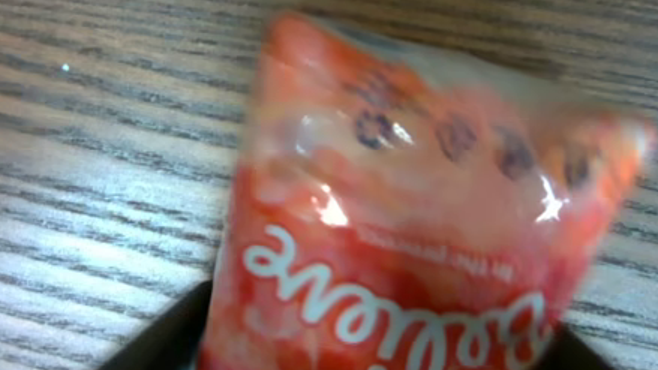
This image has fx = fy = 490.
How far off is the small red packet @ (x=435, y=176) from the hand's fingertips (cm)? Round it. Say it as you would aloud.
Four centimetres.
